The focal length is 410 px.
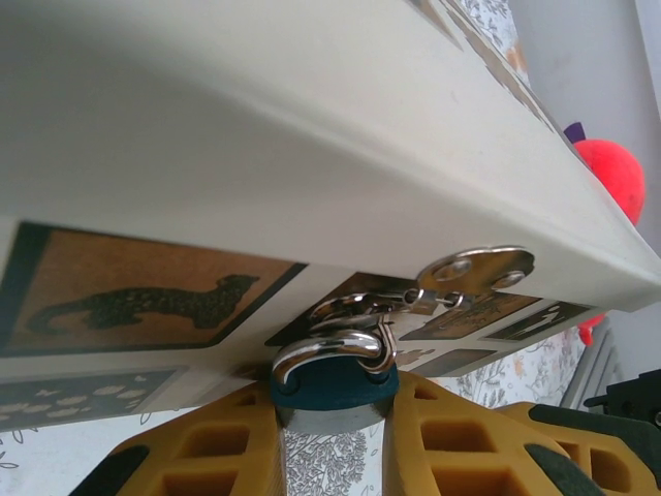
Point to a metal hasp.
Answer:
(475, 269)

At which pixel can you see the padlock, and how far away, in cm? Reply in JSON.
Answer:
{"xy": [333, 381], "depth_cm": 7.8}

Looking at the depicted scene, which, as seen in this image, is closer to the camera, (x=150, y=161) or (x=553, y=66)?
(x=150, y=161)

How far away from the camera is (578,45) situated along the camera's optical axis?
55.9 centimetres

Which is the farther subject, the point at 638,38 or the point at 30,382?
the point at 638,38

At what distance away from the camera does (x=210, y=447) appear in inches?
2.88

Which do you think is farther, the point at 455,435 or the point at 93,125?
the point at 455,435

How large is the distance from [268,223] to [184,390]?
0.059 meters

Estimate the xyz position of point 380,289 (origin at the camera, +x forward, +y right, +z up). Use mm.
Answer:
(69, 9, -7)

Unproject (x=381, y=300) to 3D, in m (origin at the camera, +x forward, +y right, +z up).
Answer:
(0.072, 0.010, -0.009)

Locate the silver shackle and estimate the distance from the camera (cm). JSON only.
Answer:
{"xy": [336, 350], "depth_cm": 7.1}

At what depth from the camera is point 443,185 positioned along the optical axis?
51 millimetres

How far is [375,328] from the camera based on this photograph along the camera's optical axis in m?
0.076

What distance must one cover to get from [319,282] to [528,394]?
0.404 m

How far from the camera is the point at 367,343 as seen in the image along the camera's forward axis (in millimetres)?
72

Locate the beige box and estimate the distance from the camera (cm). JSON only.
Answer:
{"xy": [311, 135], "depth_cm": 3.9}

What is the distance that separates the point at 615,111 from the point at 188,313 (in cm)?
67.9

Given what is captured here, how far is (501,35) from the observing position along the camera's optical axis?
46.1 cm

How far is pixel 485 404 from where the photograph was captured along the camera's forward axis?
0.333 metres

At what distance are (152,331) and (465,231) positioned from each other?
0.050 meters

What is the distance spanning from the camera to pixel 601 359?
0.571 meters
